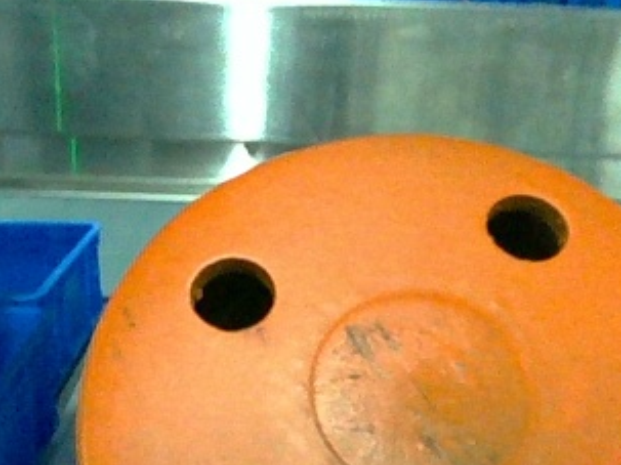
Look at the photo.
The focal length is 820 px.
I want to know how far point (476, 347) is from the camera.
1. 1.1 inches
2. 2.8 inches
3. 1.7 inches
2.
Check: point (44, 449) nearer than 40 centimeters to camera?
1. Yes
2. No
2.
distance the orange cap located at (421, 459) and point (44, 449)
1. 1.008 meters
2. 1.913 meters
1.
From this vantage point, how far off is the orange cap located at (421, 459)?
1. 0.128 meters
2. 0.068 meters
2.
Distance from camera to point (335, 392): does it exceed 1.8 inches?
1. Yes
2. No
1.
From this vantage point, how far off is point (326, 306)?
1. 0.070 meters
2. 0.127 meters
1.
